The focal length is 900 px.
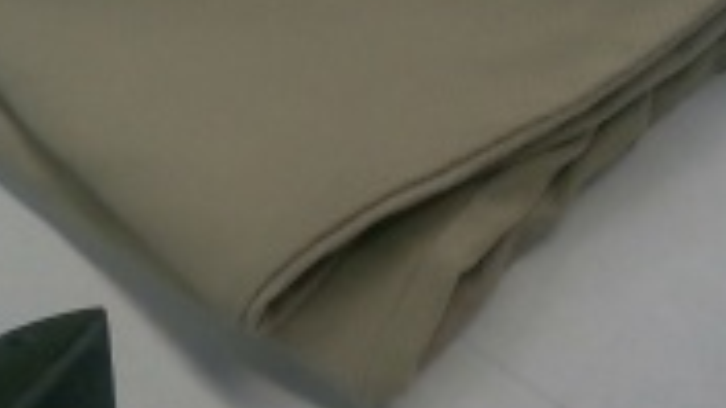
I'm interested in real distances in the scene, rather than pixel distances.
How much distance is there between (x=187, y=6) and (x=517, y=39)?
0.077m

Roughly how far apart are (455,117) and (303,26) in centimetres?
4.9

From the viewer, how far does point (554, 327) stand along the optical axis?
166 millimetres

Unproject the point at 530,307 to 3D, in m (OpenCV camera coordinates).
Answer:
(0.032, 0.020, 0.169)

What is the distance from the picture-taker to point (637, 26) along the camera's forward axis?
6.43 inches

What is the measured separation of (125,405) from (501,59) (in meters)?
0.093

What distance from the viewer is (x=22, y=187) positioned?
20.2 centimetres

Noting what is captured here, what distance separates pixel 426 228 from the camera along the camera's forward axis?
155mm

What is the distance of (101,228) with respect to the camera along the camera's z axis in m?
0.183

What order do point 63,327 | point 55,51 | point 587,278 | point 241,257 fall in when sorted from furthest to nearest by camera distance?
point 55,51 → point 587,278 → point 241,257 → point 63,327

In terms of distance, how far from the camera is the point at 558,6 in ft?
0.548

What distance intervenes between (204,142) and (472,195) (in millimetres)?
50

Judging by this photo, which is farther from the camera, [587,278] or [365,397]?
[587,278]

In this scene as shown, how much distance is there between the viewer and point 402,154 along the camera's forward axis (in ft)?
0.500

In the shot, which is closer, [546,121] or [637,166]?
[546,121]

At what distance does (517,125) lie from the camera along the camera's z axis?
155 millimetres

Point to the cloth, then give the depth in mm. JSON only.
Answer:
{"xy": [377, 39], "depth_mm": 180}

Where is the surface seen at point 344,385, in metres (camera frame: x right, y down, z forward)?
(-0.003, 0.031, 0.151)
